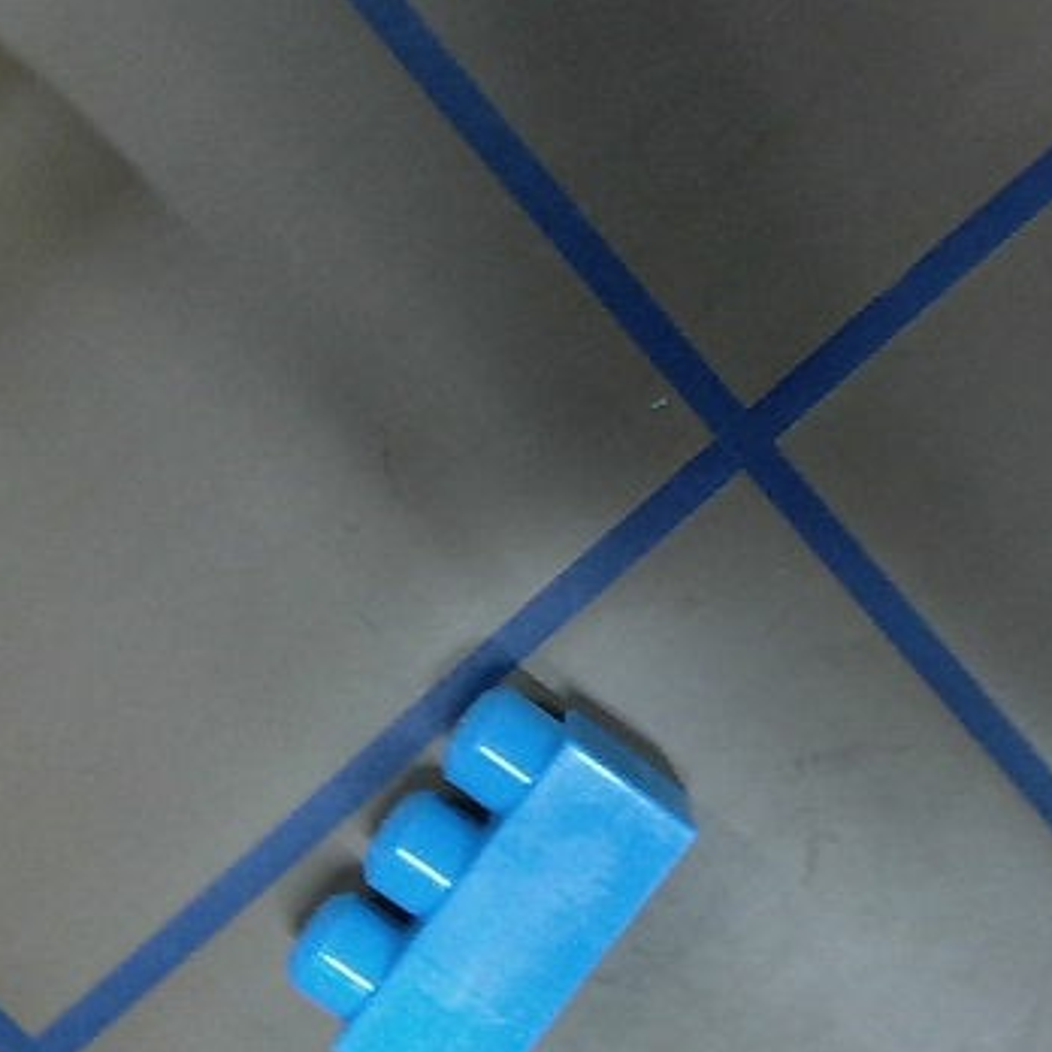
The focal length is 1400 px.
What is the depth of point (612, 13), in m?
0.321
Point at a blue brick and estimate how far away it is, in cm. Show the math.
Pixel: (500, 911)
Endpoints: (382, 826), (585, 978)
Apparent size = sqrt((585 - 382)^2 + (978 - 826)^2) = 254 px
Real size: about 5.9 cm
Depth = focal length * real size / apparent size = 1400 * 5.9 / 254 = 32.5 cm
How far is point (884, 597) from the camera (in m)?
0.350
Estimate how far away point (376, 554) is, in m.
0.338
